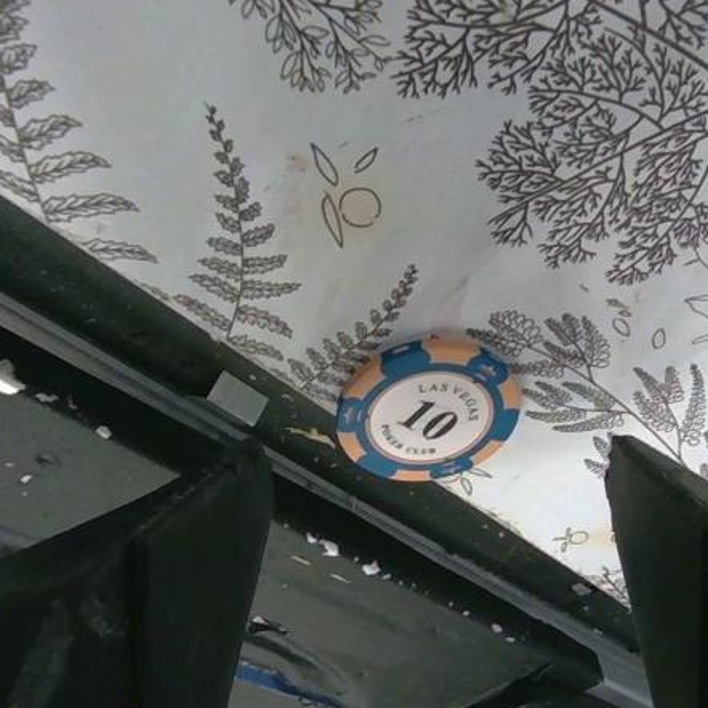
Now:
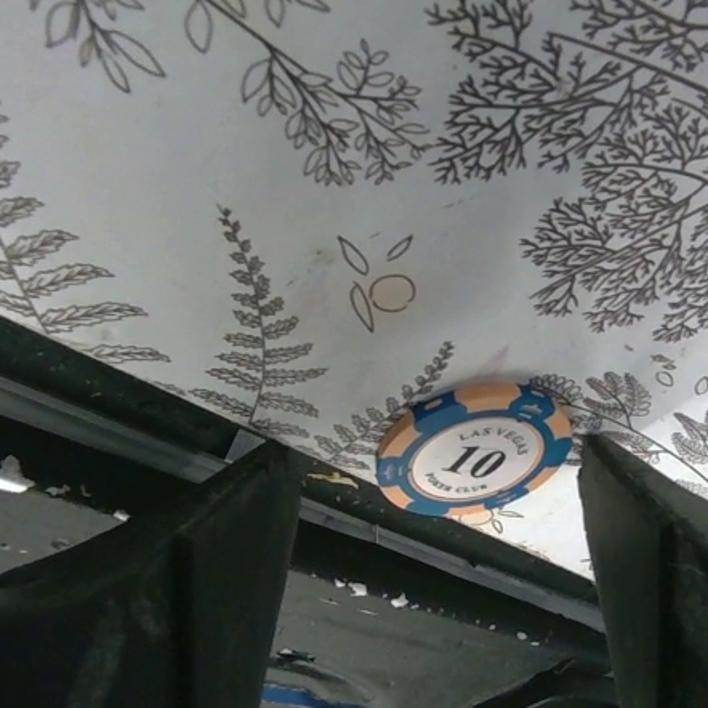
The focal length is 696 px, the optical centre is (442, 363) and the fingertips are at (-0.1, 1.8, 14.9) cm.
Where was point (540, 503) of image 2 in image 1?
[509, 464]
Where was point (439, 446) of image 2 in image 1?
[399, 395]
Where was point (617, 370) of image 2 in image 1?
[574, 313]
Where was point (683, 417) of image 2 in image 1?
[643, 373]
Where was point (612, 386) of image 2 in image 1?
[571, 330]
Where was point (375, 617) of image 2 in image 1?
[347, 585]
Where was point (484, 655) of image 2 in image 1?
[459, 649]
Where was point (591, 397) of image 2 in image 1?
[550, 341]
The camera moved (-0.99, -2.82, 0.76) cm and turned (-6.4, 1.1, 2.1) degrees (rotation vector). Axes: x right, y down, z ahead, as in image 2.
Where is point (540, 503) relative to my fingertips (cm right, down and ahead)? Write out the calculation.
Match in image 1: (509, 464)
Lens distortion: small
With the camera's turn undone = (509, 464) rotated by (6.4, -1.1, -2.1) degrees = (497, 383)
Shift in y = 383 - 503 = -120 px
Pixels from centre = 383 - 363 = 20 px
Depth = (focal length * move down - pixels from centre * move ahead) / shift = (696 * (-2.82) - 20 * 0.76) / (-120) = (-1962.72 - 15.2) / (-120) = -1977.92 / (-120) = 16.5 cm
Right of the camera = (x - centre x) * depth / focal length = (540 - 442) * 16.5 / 696 = 2.3 cm
Down from the camera = (y - centre y) * depth / focal length = (503 - 363) * 16.5 / 696 = 3.3 cm
From the fingertips = (right, down, depth) - fingertips = (2.3, 3.3, 16.5) - (-0.1, 1.8, 14.9) = (2.4, 1.5, 1.6) cm
Between the fingers? no
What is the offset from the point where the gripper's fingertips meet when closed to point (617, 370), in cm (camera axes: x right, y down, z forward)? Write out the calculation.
Match in image 1: (574, 313)
Lens distortion: small
With the camera's turn undone = (574, 313) rotated by (6.4, -1.1, -2.1) degrees = (559, 230)
Shift in y = 230 - 370 = -140 px
Pixels from centre = 230 - 363 = -133 px
Depth = (focal length * move down - pixels from centre * move ahead) / shift = (696 * (-2.82) - (-133) * 0.76) / (-140) = (-1962.72 - (-101.08)) / (-140) = -1861.64 / (-140) = 13.3 cm
Right of the camera = (x - centre x) * depth / focal length = (617 - 442) * 13.3 / 696 = 3.3 cm
Down from the camera = (y - centre y) * depth / focal length = (370 - 363) * 13.3 / 696 = 0.1 cm
From the fingertips = (right, down, depth) - fingertips = (3.3, 0.1, 13.3) - (-0.1, 1.8, 14.9) = (3.4, -1.7, -1.6) cm
Between the fingers? no
